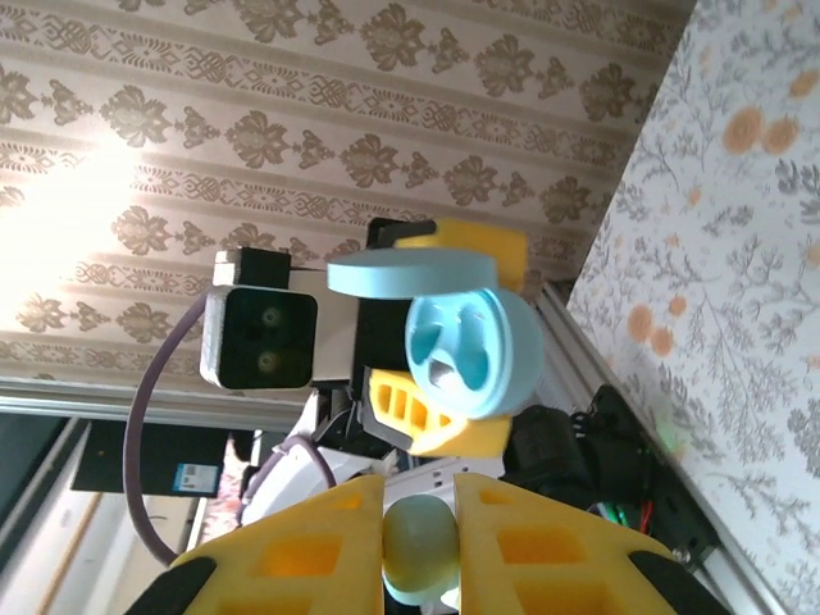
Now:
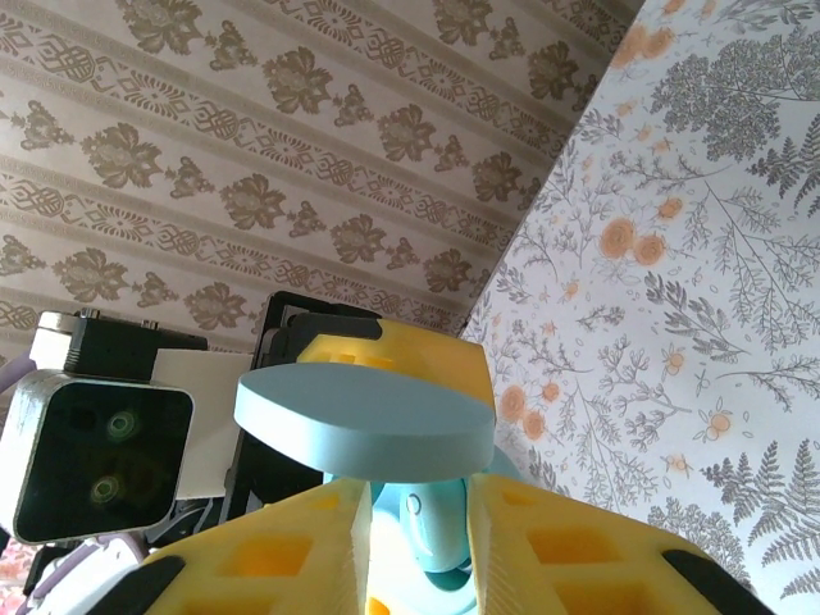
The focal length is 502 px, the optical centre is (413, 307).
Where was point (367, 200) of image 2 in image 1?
[474, 141]
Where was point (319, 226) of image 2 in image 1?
[432, 173]
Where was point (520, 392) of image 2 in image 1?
[647, 310]
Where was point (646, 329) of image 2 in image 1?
[779, 224]
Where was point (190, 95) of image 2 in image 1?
[302, 73]
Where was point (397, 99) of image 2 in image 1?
[491, 32]
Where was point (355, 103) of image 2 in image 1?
[449, 46]
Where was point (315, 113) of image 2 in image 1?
[413, 65]
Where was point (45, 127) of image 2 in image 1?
[198, 127]
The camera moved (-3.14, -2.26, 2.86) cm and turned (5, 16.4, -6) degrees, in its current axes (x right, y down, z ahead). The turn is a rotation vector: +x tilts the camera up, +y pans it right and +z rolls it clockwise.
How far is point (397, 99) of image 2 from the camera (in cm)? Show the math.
Same point in image 1: (491, 32)
Lens distortion: small
With the camera's turn undone = (491, 32) rotated by (-5, -16.4, 6) degrees = (371, 91)
Parallax in x = 371 - 397 = -26 px
Pixels from centre = 371 - 413 = -42 px
Depth = (focal length * move right - pixels from centre * move ahead) / parallax = (502 * (-3.14) - (-42) * 2.86) / (-26) = (-1576.28 - (-120.12)) / (-26) = -1456.16 / (-26) = 56.0 cm
